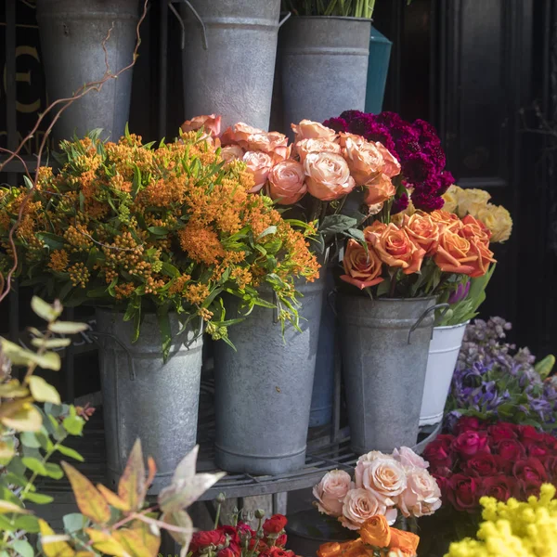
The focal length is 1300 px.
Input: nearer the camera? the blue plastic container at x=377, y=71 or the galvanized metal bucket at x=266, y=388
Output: galvanized metal bucket
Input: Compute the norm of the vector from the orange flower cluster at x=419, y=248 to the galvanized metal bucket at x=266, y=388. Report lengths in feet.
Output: 1
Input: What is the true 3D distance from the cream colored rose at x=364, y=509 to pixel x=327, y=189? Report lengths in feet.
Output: 2
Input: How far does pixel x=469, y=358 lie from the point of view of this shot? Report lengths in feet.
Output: 9
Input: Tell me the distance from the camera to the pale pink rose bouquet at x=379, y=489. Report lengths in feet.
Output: 7
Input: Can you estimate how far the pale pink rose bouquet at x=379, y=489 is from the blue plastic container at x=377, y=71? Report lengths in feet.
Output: 3
